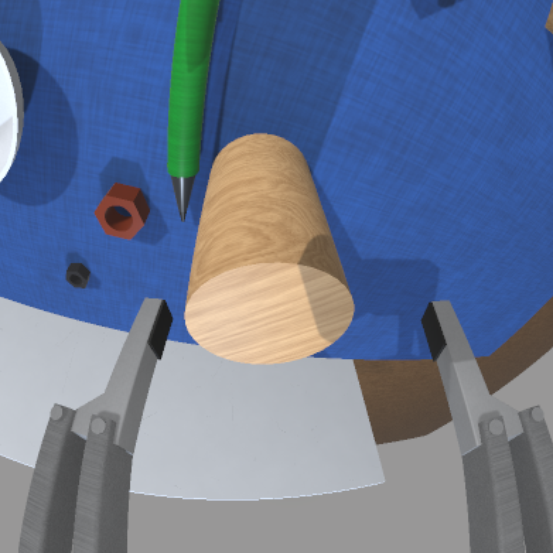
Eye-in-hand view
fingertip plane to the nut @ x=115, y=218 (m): 0.064
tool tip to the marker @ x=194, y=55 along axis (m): 0.062
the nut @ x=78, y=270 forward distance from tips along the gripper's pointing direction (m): 0.058
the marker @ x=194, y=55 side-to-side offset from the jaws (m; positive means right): -0.039
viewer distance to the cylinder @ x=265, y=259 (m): 0.077
